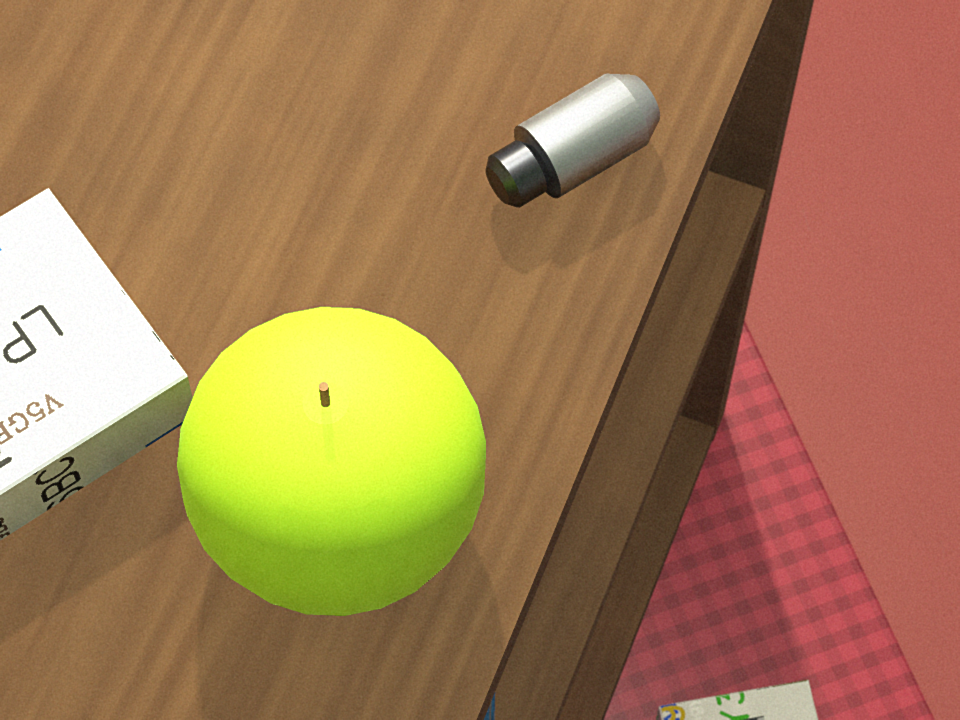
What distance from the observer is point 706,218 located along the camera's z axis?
1.03 metres

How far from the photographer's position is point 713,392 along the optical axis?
121.0cm

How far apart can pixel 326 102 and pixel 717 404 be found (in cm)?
48.0

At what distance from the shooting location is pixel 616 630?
1200 millimetres

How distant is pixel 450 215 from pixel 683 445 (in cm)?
49.7

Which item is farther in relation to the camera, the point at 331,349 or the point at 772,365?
the point at 772,365

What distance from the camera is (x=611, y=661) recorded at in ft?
3.92

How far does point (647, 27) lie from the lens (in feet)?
2.59

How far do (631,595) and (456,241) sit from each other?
1.571ft

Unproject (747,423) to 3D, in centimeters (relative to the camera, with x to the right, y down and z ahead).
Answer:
(12.9, 3.1, 126.3)

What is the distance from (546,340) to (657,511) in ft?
1.61

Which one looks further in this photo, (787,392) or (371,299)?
(787,392)

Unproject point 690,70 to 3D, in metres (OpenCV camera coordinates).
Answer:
(0.063, -0.087, 0.782)

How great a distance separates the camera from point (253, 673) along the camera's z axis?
701 millimetres

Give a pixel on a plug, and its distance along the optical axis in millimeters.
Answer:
(574, 140), 745 millimeters

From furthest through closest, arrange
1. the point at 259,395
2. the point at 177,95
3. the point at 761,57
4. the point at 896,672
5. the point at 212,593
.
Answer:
the point at 896,672, the point at 761,57, the point at 177,95, the point at 212,593, the point at 259,395

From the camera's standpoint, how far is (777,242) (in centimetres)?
205.0

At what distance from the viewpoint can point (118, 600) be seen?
71.0 centimetres
